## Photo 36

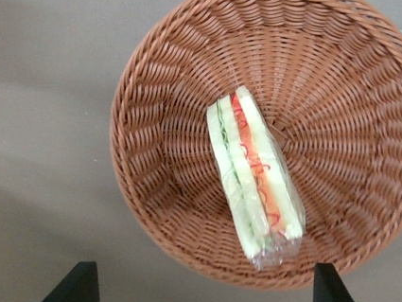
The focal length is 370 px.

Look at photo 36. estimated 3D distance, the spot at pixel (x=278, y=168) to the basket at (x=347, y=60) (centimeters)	13.2
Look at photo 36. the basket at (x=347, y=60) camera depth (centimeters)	33.6
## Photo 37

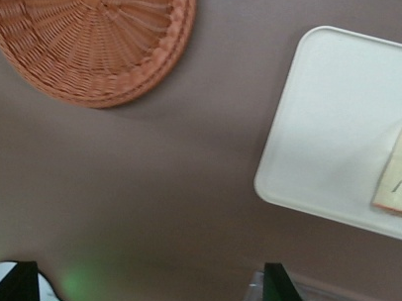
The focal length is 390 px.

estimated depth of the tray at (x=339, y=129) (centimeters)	55.5
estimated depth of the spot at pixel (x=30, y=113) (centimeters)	60.3
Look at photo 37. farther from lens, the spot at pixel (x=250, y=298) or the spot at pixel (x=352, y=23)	spot at pixel (x=250, y=298)
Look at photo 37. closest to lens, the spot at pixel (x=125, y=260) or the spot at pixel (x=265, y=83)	spot at pixel (x=265, y=83)
